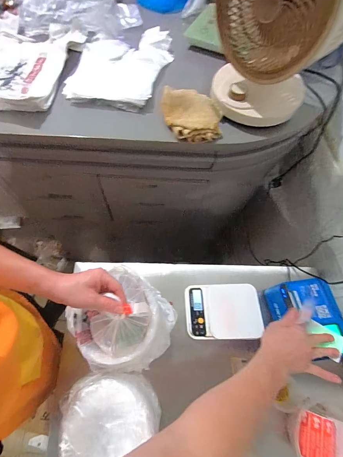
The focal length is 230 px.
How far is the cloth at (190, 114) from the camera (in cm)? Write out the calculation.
Edge pixels: (161, 114), (220, 114)
Real size ≈ 13.1 cm
Size in the image = 220 - 161 = 59 px
Distance from the camera = focal length * real size / size in the image = 230 * 13.1 / 59 = 51.1 cm
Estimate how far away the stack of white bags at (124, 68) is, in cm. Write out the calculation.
Edge pixels: (63, 95), (168, 33)
Real size ≈ 31.6 cm
Size in the image = sqrt((168 - 63)^2 + (95 - 33)^2) = 122 px
Distance from the camera = focal length * real size / size in the image = 230 * 31.6 / 122 = 59.6 cm
